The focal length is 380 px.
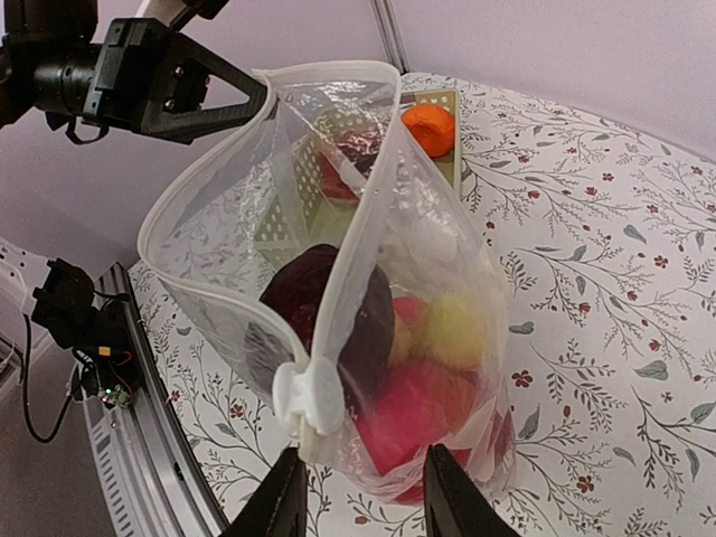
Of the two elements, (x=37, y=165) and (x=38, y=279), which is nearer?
(x=38, y=279)

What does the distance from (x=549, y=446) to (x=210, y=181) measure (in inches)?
11.58

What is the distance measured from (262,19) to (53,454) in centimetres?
78.3

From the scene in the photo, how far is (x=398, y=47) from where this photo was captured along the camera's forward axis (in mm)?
755

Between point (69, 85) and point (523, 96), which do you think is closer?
point (69, 85)

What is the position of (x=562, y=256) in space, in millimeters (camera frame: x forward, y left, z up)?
(354, -208, 10)

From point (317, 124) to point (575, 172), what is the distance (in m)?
0.37

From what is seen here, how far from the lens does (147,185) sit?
0.59 m

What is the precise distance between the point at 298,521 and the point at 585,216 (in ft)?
1.38

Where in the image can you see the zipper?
(364, 213)

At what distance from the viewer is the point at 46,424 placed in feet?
1.33

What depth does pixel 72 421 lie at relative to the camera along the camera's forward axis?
1.307 feet

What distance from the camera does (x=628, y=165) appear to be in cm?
40.3

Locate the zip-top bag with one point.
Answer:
[213,223]

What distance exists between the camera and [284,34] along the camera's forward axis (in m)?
0.62

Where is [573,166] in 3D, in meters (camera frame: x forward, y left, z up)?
(0.432, -0.278, 0.131)

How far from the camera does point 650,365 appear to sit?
0.25 meters

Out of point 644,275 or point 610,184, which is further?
point 610,184

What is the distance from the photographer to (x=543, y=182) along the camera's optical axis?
428mm
